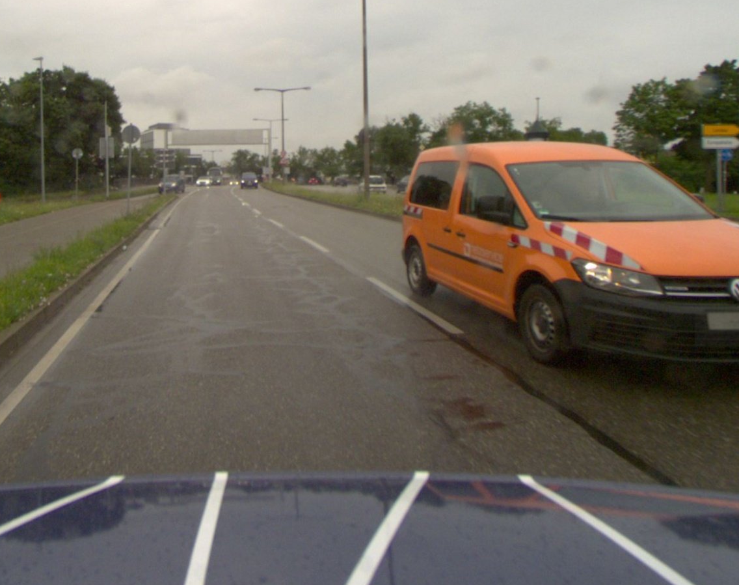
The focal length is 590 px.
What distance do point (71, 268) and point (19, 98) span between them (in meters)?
44.1

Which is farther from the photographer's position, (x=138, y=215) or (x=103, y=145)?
(x=103, y=145)

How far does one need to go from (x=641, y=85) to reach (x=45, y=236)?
2644 inches

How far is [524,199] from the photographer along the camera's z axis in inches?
329

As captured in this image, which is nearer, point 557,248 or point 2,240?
point 557,248

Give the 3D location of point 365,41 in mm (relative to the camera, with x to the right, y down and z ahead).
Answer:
(-117, -10538, 24482)

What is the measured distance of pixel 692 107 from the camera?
6437 cm

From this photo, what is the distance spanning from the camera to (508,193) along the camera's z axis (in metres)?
7.97

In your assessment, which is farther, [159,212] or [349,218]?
[159,212]

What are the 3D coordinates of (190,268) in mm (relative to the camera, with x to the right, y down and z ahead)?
(-3194, -377, 10252)

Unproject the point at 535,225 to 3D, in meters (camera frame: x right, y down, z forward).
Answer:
(1.60, -0.73, 6.62)

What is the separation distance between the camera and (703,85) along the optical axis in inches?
2634

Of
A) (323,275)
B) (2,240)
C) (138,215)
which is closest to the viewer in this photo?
(323,275)

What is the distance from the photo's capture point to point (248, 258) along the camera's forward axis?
1158cm

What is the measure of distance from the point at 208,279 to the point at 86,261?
7.24 feet

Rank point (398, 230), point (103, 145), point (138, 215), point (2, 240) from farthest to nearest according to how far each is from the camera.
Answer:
point (103, 145) → point (138, 215) → point (2, 240) → point (398, 230)

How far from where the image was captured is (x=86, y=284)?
824cm

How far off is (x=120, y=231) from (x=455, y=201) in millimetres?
8783

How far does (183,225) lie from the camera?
1899 centimetres

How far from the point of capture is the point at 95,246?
10986 mm

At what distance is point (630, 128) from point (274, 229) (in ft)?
209

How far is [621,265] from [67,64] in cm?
5774

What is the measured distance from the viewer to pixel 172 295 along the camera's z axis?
7.92 m
